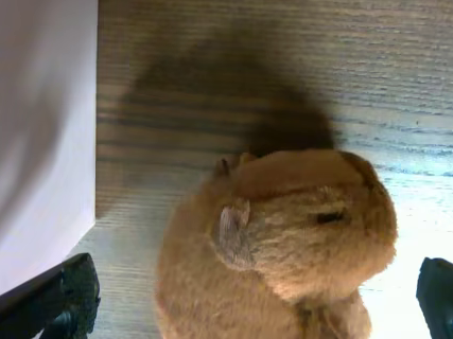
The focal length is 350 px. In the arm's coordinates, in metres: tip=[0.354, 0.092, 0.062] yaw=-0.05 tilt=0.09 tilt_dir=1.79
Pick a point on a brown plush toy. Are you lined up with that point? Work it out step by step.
Brown plush toy: pixel (280, 237)
Spot straight below the gripper: (262, 251)
Offset right in the image ≈ 0.006 m
Offset up in the image ≈ 0.003 m
Image right, in the arm's axes = (cos(yaw), sin(yaw)) = (cos(-0.05), sin(-0.05)) = (0.999, -0.050)
Image up, in the arm's axes = (-sin(yaw), cos(yaw)) = (0.050, 0.999)
Move = offset right × image right + offset up × image up = 0.006 × (0.999, -0.050) + 0.003 × (0.050, 0.999) = (0.006, 0.003) m
New position = tip + move = (0.354, 0.092) + (0.006, 0.003) = (0.360, 0.095) m
Distance to move = √(0.006² + 0.003²) = 0.007 m
Lined up (within 0.02 m)? 0.007 < 0.02, so yes
